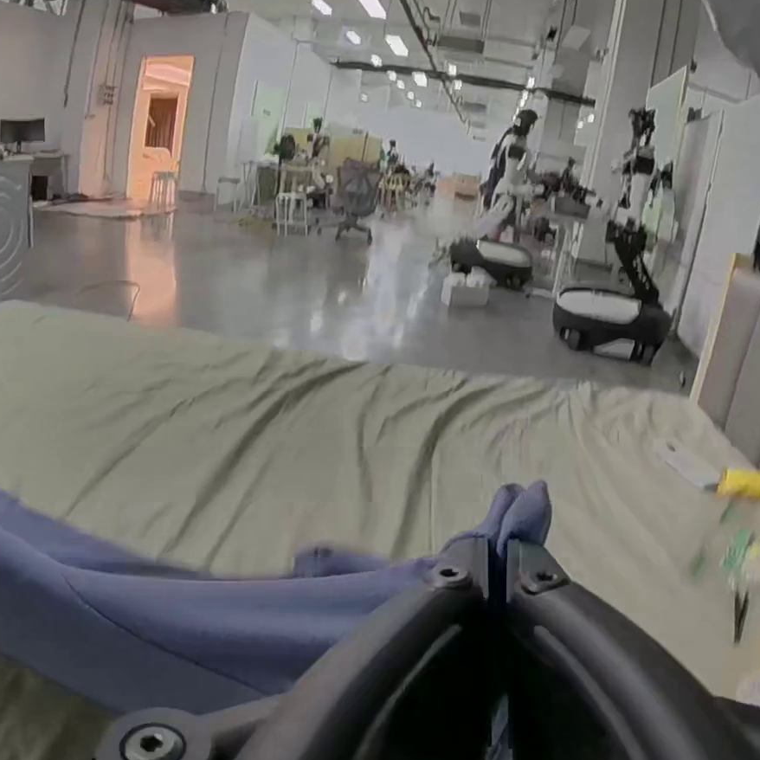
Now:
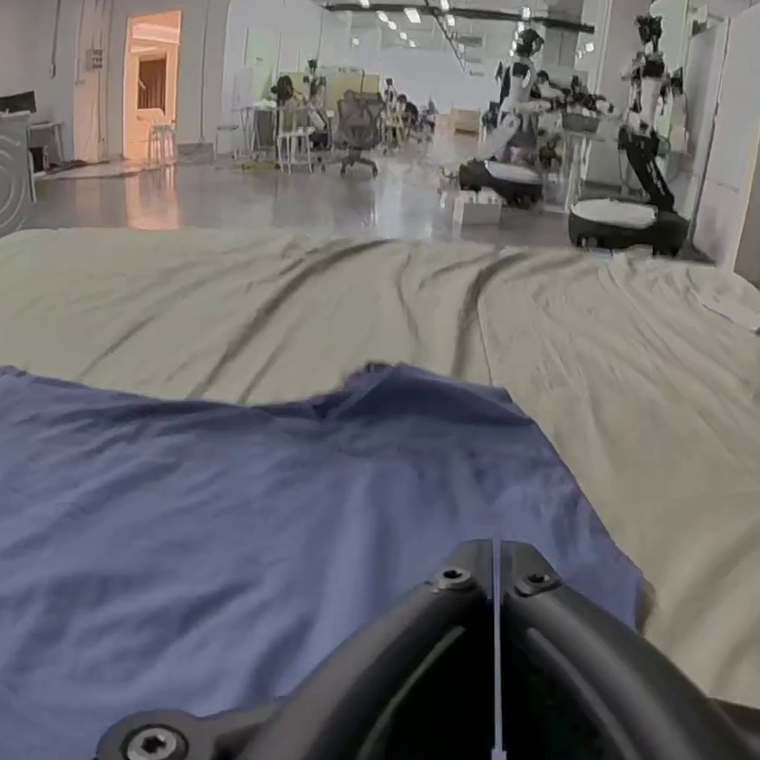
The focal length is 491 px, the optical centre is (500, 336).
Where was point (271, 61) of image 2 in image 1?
[277, 115]
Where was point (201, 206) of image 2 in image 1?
[197, 261]
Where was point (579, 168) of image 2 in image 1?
[571, 245]
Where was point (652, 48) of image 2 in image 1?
[644, 142]
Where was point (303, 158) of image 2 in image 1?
[301, 219]
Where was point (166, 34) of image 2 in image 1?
[179, 75]
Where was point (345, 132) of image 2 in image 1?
[343, 198]
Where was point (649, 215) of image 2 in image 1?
[633, 309]
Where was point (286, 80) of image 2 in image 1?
[289, 138]
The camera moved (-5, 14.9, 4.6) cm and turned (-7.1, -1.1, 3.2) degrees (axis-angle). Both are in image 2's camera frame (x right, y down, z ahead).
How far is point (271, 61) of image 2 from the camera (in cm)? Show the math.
In image 1: (277, 115)
Lens distortion: too large to triangulate
Depth ≈ 616.8 cm
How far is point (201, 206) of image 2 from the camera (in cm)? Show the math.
In image 1: (197, 261)
Lens distortion: too large to triangulate
Depth ≈ 353.4 cm
